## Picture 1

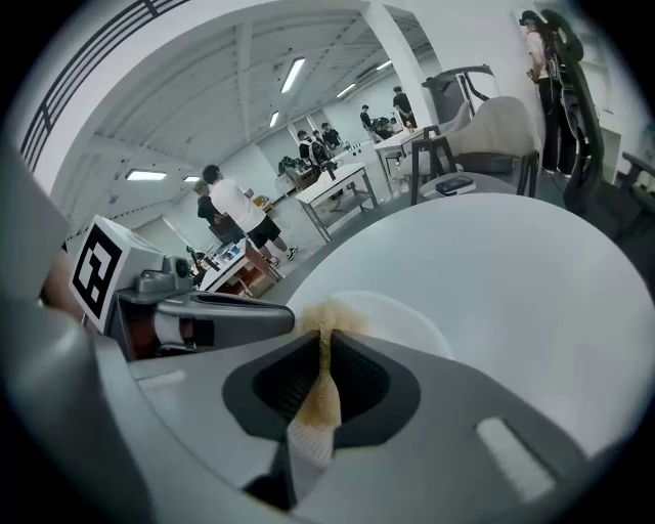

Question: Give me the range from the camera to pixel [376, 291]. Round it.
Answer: ~0.19 meters.

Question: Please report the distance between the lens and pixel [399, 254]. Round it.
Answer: ~0.20 meters.

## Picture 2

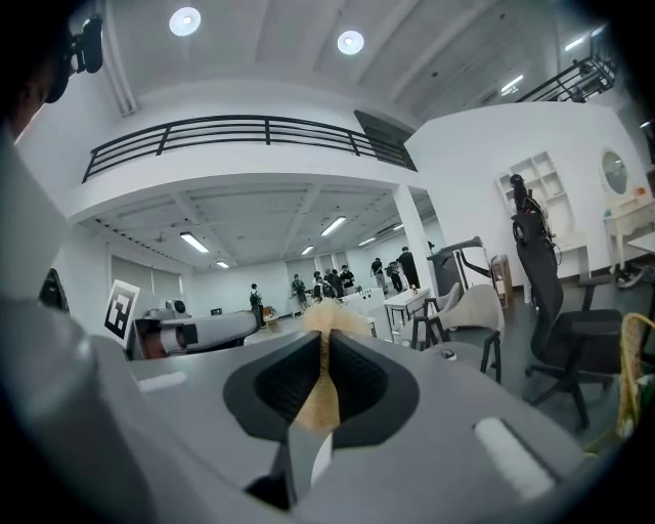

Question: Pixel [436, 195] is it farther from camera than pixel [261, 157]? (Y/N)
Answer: Y.

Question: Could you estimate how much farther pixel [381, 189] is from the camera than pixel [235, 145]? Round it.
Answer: ~1.75 meters.

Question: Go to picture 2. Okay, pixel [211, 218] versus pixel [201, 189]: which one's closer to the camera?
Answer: Pixel [201, 189].

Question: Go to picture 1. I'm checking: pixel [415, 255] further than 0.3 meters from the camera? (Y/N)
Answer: N.

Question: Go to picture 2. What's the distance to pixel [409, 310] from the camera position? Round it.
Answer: ~2.01 meters.

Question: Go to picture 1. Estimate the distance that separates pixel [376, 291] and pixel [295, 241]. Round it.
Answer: ~2.67 meters.

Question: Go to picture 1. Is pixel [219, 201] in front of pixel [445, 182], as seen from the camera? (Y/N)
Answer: N.

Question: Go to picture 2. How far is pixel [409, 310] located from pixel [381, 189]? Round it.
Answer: ~2.56 meters.

